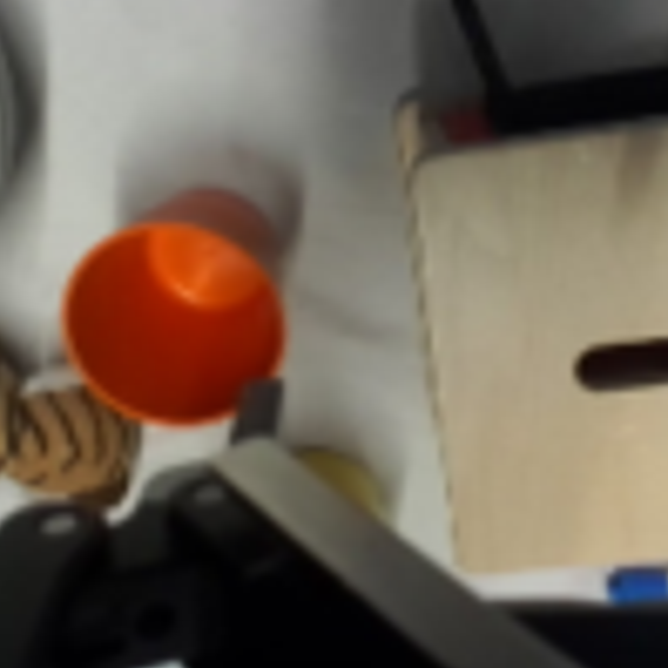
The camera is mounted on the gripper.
For point column 226, row 273 versus point column 516, row 408, the deeper object is point column 226, row 273.
From the viewpoint of this photo, the orange cup located at column 172, row 320 is 36.1 centimetres away.
Depth-wise, of point column 421, row 199 and point column 212, row 536, the nearer is point column 212, row 536.
